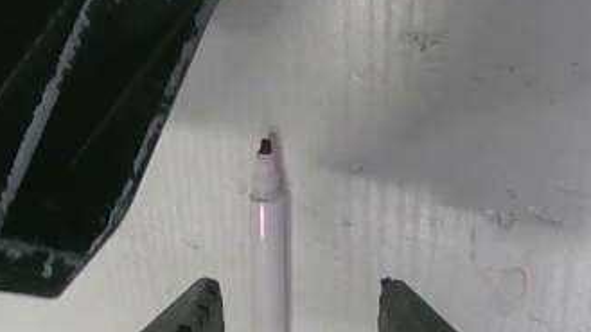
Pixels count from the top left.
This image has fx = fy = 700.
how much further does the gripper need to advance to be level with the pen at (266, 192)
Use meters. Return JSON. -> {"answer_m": 0.042}
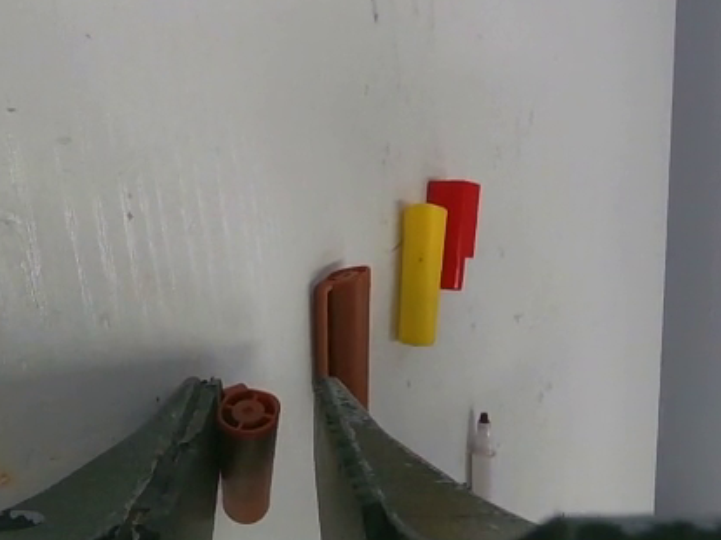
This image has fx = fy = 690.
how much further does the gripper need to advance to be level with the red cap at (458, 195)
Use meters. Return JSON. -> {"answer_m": 0.076}
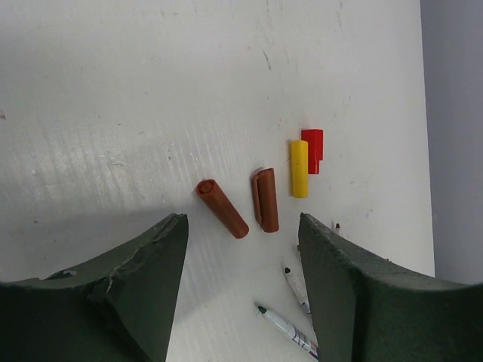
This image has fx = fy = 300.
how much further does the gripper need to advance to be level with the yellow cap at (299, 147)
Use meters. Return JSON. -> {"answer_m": 0.072}
